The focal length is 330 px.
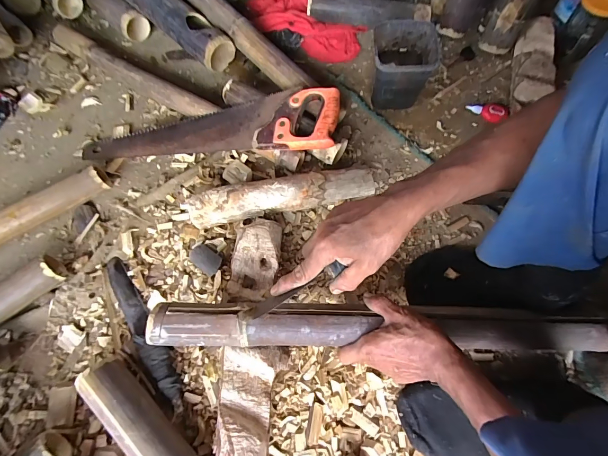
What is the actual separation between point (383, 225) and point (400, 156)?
33.1cm

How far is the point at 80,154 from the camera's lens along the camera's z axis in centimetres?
65.6

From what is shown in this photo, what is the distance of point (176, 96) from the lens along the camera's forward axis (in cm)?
64.8

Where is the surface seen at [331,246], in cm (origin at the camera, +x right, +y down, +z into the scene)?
(3.0, 2.0, 35.6)

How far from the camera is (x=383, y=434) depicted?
1.506ft

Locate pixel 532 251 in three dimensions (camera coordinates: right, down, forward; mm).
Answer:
(245, 25, 352)

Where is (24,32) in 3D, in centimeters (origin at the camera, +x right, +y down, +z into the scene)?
(-63.0, -43.9, 73.7)

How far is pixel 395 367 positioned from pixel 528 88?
0.591m

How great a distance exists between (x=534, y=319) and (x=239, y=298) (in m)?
0.411

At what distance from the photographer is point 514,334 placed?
437mm

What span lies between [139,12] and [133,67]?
0.142m

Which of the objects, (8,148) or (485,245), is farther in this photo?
(8,148)

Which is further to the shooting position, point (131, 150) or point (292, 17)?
point (292, 17)

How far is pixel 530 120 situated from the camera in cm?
35.2

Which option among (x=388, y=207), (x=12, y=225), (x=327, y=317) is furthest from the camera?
(x=12, y=225)

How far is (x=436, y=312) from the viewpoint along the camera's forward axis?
45.1 centimetres

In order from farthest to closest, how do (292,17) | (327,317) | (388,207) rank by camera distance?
(292,17), (327,317), (388,207)

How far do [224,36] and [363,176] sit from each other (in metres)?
0.401

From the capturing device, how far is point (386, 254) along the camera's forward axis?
0.358 meters

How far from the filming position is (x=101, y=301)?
0.537 metres

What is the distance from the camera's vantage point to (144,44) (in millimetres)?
749

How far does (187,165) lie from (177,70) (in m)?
0.251

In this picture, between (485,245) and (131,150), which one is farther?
(131,150)
